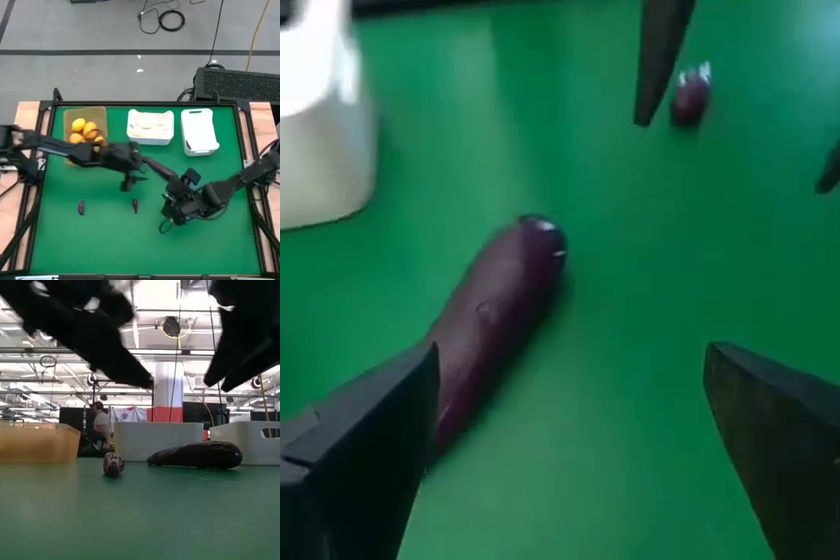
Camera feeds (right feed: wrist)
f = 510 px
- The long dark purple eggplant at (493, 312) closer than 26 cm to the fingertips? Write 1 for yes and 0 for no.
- 1
